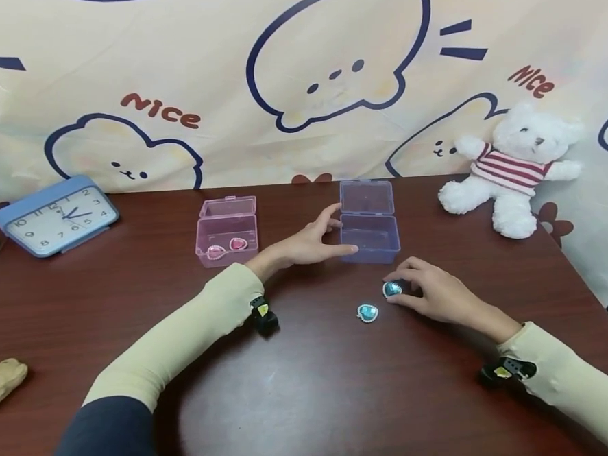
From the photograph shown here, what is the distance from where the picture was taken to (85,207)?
1.847 feet

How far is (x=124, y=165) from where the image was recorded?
59.2cm

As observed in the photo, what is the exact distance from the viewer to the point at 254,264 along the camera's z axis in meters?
0.444

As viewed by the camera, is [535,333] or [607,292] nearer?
[535,333]

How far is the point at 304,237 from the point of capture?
1.629ft

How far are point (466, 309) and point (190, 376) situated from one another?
38.4 cm

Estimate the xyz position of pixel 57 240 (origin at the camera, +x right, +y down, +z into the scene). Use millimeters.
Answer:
(-410, 23, 560)

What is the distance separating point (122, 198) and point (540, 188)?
84.8 centimetres

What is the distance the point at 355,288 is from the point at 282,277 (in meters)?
0.125

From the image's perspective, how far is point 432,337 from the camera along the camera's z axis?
0.481 m

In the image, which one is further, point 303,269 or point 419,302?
point 303,269

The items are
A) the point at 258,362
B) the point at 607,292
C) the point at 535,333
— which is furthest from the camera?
the point at 607,292

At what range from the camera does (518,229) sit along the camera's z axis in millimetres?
572

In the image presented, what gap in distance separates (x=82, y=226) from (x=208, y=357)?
1.119ft

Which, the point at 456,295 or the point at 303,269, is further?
the point at 303,269

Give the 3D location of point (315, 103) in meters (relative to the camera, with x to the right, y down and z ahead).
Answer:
(0.019, -0.224, 0.531)

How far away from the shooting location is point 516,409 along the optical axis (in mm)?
435

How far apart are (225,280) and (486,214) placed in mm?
515

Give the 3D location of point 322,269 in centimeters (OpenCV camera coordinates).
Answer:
(3.2, 8.0, 56.7)

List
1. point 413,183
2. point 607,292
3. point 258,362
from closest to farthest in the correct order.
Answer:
point 258,362
point 607,292
point 413,183

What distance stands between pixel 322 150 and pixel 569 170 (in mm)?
459

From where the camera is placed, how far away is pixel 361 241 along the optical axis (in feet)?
1.958

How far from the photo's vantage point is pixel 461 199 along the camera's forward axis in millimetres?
612
